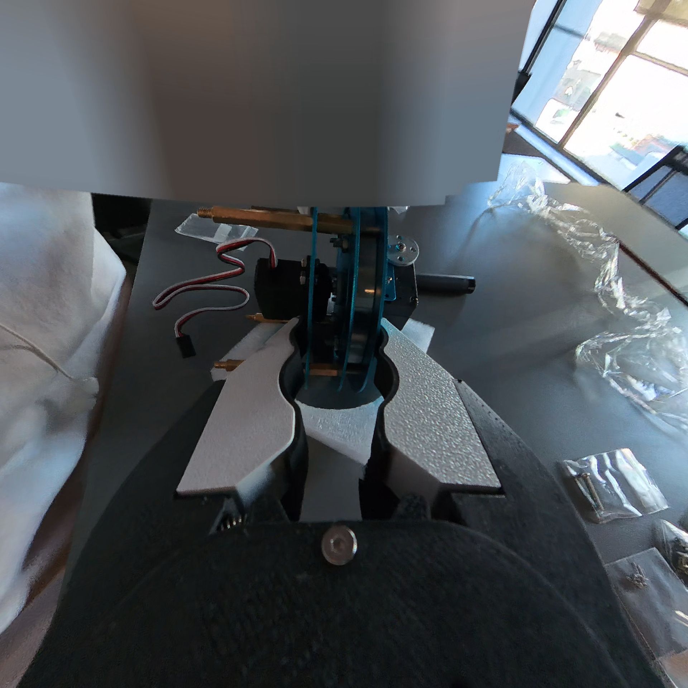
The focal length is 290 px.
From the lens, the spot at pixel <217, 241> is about 10.2in away.
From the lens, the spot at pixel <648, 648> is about 5.7in away.
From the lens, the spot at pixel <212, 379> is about 7.4in away.
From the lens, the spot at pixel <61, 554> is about 5.1in away.
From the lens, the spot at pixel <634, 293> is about 13.4in away.
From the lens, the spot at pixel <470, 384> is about 8.7in away.
